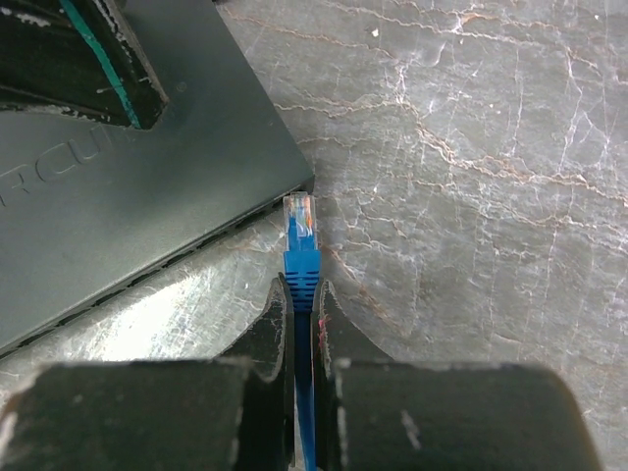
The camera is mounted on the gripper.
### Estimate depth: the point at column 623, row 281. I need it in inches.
6.2 in

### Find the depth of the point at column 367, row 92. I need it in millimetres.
168 mm

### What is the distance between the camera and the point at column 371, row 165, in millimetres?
163 mm

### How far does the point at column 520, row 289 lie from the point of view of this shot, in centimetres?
15.7 cm

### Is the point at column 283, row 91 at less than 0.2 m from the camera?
yes

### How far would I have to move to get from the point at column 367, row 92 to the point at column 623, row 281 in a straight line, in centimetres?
13.4 cm

